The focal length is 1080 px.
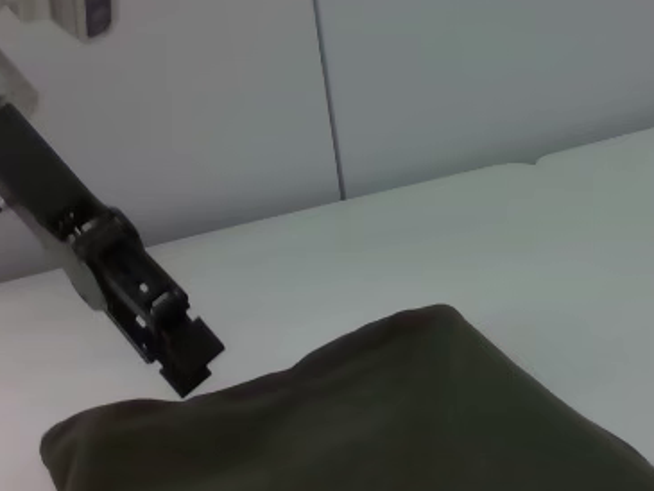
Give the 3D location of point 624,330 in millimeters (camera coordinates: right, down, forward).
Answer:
(161, 46, 580)

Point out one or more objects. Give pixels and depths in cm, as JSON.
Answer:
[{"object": "shirt", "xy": [423, 481], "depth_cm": 45.6}]

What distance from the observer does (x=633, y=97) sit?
0.953m

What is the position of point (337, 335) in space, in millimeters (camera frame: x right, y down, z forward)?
(6, 52, 631)

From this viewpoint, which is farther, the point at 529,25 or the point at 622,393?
the point at 529,25

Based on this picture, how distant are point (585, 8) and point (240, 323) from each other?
44.3cm

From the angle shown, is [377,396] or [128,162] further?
[128,162]

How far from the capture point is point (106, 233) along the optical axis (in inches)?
17.19

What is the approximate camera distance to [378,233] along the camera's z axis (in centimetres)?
78.8

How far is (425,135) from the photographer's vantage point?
0.898 metres

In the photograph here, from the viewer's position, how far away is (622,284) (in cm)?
63.7

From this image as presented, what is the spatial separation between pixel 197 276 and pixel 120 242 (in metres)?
0.315

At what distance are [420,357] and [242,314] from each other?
158mm

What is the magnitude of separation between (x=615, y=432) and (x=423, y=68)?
0.461 m

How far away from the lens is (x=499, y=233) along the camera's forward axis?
0.751 meters

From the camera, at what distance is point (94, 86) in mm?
809

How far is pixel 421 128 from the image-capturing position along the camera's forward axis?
89.5 cm

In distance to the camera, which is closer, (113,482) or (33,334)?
(113,482)
